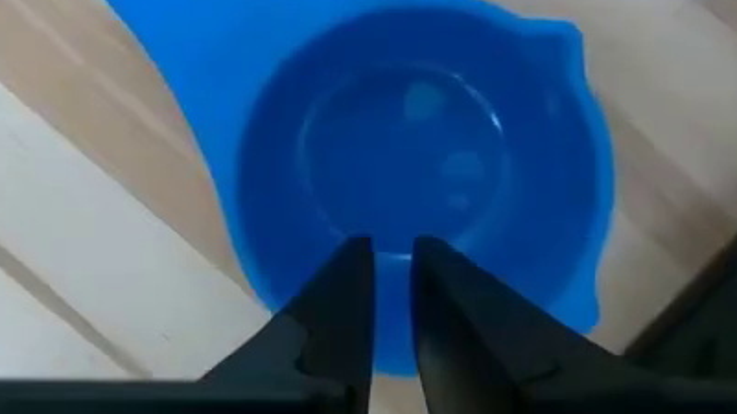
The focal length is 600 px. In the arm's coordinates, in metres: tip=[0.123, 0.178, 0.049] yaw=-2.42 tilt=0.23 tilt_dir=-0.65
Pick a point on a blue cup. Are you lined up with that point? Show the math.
Blue cup: pixel (389, 103)
Spot straight below the gripper: (388, 214)
Gap right in the picture: about 0.000 m
Gap up in the picture: about 0.025 m
Picture right, in the arm's axes = (cos(yaw), sin(yaw)) = (cos(-2.42), sin(-2.42)) = (-0.751, -0.661)
Picture up, in the arm's axes = (-sin(yaw), cos(yaw)) = (0.661, -0.751)
Move = gap right * picture right + gap up * picture up = 0.000 * (-0.751, -0.661) + 0.025 * (0.661, -0.751) = (0.017, -0.019) m
Goal = tip + move = (0.123, 0.178) + (0.017, -0.019) = (0.140, 0.159) m
Length of the move = sqrt(0.017^2 + (-0.019)^2) = 0.025 m
Lined up (within 0.02 m)? 0.025 >= 0.02, so no
